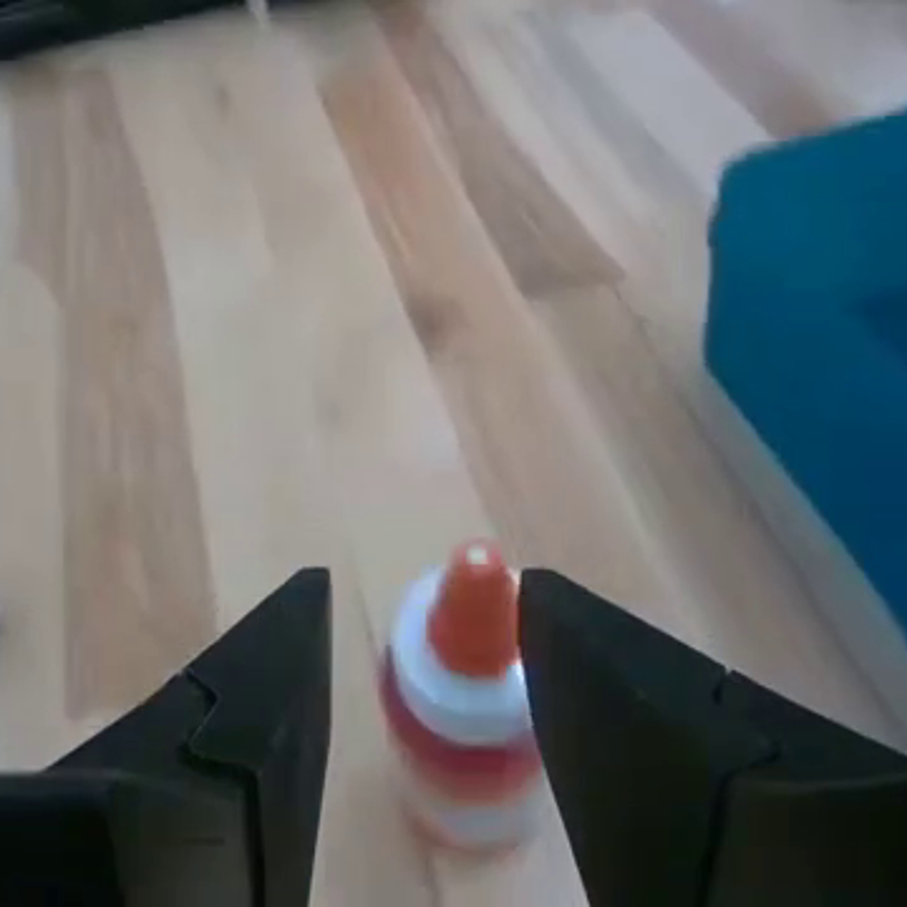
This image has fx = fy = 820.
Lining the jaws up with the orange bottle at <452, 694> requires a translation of 5 millimetres to the right and 21 millimetres down.
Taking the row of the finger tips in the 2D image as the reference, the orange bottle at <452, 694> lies below it.
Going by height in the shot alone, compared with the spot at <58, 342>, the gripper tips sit lower.
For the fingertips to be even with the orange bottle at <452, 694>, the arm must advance 8 millimetres.
